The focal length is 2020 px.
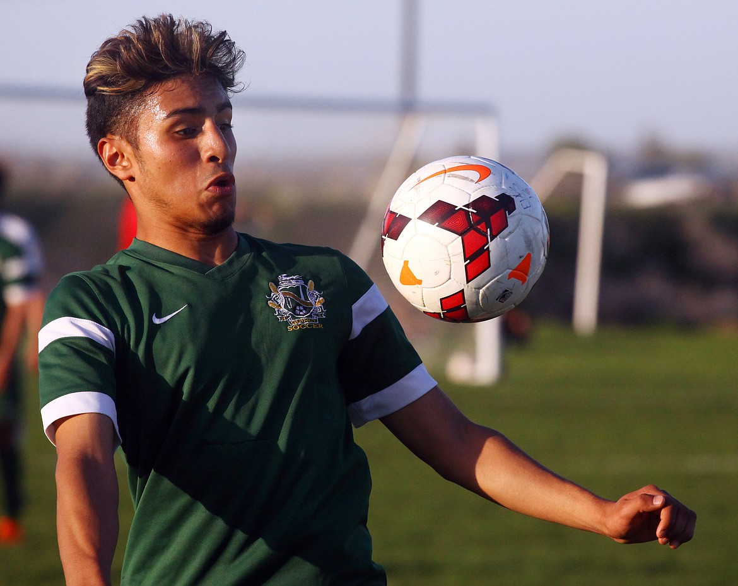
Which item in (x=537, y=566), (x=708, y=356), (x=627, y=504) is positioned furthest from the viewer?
(x=708, y=356)

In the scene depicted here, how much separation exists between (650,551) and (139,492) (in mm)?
9161

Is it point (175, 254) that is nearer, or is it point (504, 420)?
point (175, 254)

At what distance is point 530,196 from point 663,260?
52116mm

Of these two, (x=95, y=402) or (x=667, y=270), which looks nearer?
(x=95, y=402)

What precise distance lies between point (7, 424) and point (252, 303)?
910cm

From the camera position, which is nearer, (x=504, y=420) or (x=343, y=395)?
(x=343, y=395)

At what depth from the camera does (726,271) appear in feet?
186

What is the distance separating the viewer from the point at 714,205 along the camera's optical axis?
59.7 metres

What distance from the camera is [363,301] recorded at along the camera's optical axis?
461cm

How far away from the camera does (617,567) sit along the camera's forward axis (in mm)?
12016

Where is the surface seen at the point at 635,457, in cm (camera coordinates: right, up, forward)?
(246, -151, 1866)

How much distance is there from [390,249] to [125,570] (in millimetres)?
1338

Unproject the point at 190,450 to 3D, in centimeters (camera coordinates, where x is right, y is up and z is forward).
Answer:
(-36, -31, 403)

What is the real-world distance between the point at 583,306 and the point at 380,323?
44.6 meters

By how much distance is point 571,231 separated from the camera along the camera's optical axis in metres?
54.3

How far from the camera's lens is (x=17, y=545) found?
12.7 meters

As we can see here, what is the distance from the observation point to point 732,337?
47.6m

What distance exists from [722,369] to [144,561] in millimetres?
30188

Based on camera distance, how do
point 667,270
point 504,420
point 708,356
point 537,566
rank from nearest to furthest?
point 537,566
point 504,420
point 708,356
point 667,270

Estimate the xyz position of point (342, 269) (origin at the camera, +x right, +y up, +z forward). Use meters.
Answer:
(-0.06, 0.05, 4.64)

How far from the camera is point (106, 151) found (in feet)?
14.7

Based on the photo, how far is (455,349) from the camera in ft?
80.6
